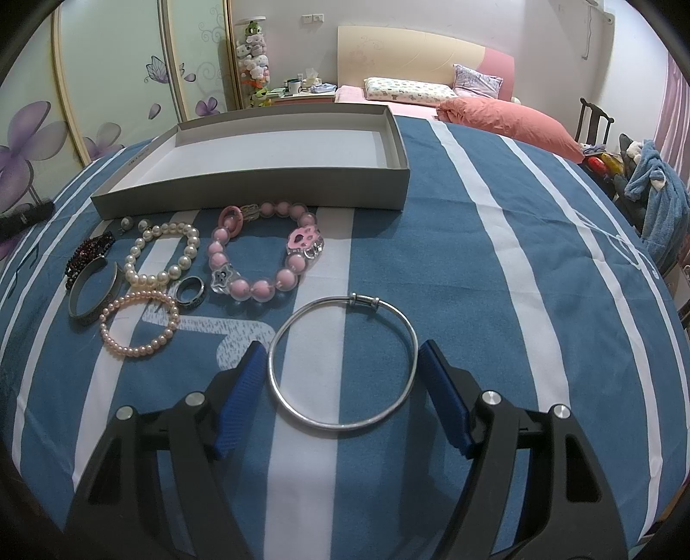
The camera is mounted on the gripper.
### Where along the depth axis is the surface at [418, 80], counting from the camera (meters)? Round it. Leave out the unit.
1.57

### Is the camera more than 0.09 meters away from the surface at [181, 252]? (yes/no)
Yes

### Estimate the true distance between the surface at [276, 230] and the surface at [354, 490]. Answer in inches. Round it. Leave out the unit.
6

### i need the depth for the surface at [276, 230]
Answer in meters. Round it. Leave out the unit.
0.18

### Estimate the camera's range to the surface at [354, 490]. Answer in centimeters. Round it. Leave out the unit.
8

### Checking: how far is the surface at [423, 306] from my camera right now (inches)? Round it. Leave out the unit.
5

